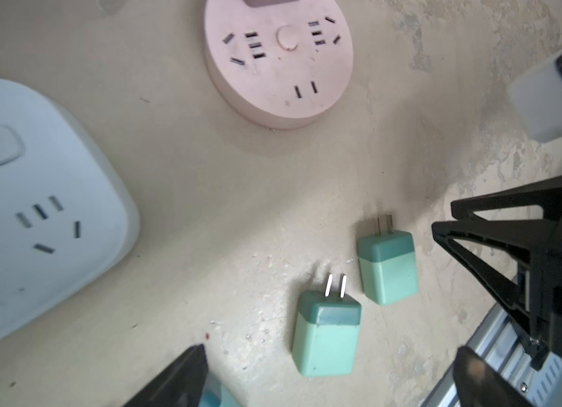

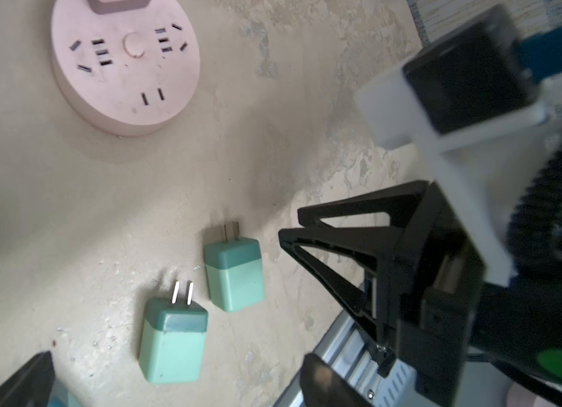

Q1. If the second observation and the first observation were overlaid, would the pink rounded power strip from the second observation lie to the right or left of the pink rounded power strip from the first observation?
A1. Left.

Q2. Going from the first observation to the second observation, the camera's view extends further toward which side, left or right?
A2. Right.

